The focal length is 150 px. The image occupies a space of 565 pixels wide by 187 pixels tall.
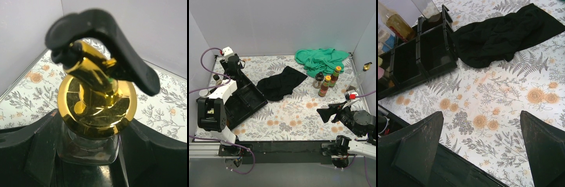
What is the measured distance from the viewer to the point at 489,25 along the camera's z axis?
51.3 cm

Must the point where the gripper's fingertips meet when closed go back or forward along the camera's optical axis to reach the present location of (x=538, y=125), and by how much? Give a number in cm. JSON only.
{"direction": "back", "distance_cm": 4.9}

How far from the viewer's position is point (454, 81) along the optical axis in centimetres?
54.9

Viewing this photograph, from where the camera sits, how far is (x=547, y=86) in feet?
1.328

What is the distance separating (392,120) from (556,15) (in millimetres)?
690

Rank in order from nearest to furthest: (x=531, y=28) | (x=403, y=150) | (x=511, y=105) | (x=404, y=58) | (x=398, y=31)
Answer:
(x=403, y=150) → (x=511, y=105) → (x=531, y=28) → (x=398, y=31) → (x=404, y=58)

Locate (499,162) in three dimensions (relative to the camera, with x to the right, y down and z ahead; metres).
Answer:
(0.069, 0.172, 0.373)

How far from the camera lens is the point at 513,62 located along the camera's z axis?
0.483 m

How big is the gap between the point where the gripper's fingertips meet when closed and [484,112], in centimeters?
30.4

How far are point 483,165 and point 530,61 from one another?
0.328m

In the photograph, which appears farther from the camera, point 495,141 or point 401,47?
point 401,47

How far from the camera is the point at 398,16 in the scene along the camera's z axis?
0.608 metres

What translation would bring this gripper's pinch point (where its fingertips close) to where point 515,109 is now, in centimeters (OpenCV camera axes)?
(11.2, 2.4, 26.5)

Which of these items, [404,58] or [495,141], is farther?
[404,58]

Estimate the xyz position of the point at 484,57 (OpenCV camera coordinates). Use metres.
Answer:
(0.044, -0.116, 0.493)

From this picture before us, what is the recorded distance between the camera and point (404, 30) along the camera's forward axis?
63.4 centimetres

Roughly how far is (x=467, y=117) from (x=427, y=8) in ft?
1.573

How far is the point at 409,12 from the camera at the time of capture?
85.3 cm

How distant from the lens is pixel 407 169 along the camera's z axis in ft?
0.272

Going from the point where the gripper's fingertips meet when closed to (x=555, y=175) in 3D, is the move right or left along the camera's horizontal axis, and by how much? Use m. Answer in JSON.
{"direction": "right", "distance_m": 0.033}

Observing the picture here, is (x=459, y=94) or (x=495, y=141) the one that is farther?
(x=459, y=94)

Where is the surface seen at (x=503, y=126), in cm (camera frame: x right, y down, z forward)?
(8.6, 8.9, 40.8)

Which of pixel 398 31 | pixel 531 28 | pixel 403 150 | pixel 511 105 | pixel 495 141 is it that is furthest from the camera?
pixel 398 31

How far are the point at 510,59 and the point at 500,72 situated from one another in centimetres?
5.3

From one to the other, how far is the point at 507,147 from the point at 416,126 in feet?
1.067

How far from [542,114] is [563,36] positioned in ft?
0.851

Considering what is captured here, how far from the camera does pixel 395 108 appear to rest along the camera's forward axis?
2.001 ft
